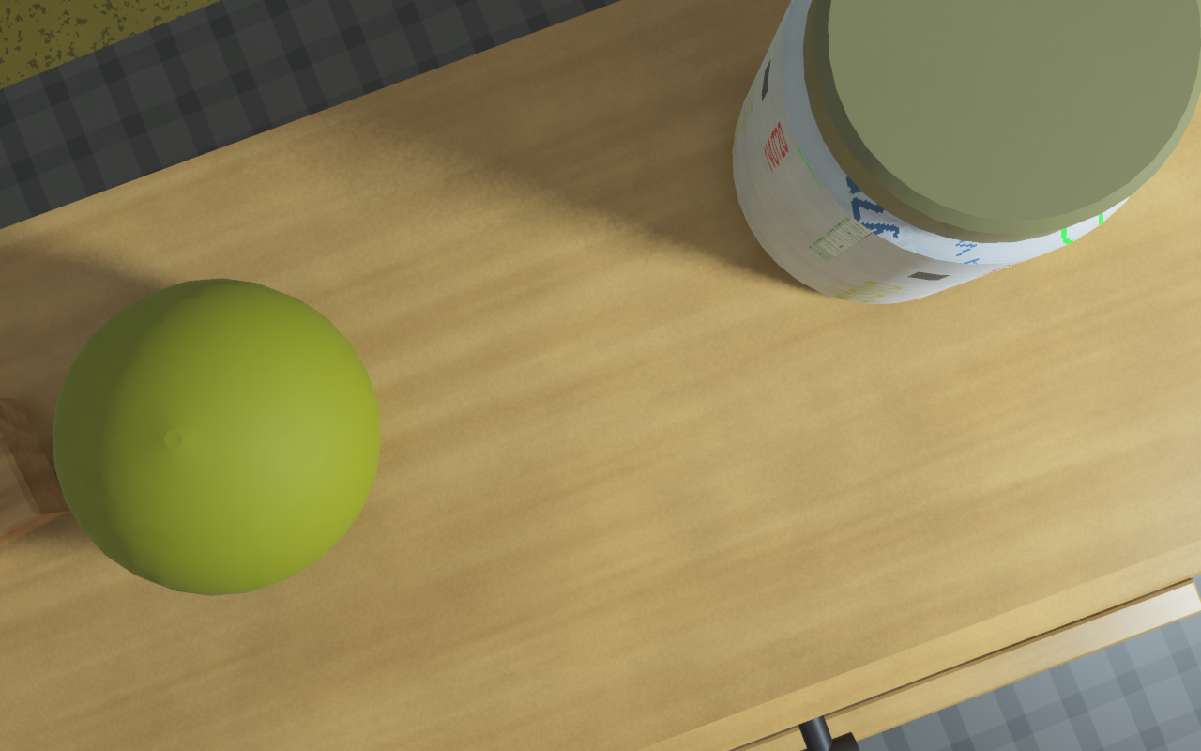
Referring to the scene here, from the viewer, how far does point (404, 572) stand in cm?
32.8

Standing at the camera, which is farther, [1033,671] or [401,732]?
[1033,671]

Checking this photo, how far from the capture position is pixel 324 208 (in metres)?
0.330

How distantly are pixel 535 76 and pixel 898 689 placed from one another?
0.901 feet

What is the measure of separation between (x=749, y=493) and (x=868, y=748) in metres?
0.357

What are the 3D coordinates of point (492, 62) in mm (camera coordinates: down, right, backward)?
(-74, -26, -331)

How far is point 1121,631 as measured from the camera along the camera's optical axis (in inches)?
19.49

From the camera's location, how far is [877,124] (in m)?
0.217

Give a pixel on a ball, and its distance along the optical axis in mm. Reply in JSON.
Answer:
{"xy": [216, 436], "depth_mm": 263}

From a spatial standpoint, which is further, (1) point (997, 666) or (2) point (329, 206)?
(1) point (997, 666)

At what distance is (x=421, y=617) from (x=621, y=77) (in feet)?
0.447

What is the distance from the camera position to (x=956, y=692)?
1.623 ft

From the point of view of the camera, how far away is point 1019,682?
2.112 feet

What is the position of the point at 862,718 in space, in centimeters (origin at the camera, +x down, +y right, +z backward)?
(12.2, 9.3, -49.4)

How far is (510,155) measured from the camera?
0.331 metres

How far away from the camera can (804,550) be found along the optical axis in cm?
32.8

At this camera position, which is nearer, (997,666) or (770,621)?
(770,621)

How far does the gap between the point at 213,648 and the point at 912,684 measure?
0.267 meters
